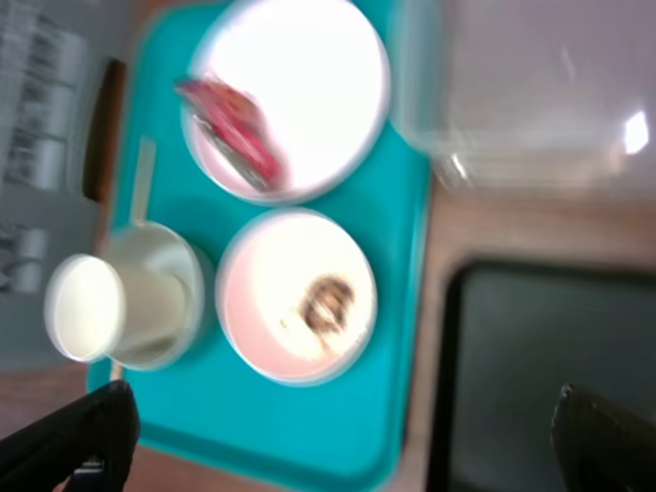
- What's the camera's distance to pixel x=438, y=115?
A: 335 mm
B: 89 mm
C: 46 mm
D: 173 mm
- A
- Please determine how far apart pixel x=340, y=90 and pixel x=194, y=431 are.
A: 318 mm
B: 186 mm
- A
- What's the camera's distance to pixel x=540, y=153?
A: 395 mm
B: 154 mm
C: 246 mm
- C
- please estimate depth for pixel x=253, y=365
A: 327 mm
B: 156 mm
C: 473 mm
D: 226 mm
- A
- Along the viewing direction, how far away is pixel x=340, y=90?
A: 184 mm
B: 365 mm
- B
- Does pixel x=589, y=275 sit beyond the 130 mm mark from the camera?
A: No
B: Yes
- B
- What depth would a depth sensor at the camera report for pixel x=569, y=410?
A: 88 mm
B: 40 mm
- A
- What is the depth value of pixel x=194, y=431?
A: 259 mm
B: 171 mm
C: 392 mm
D: 593 mm
- C
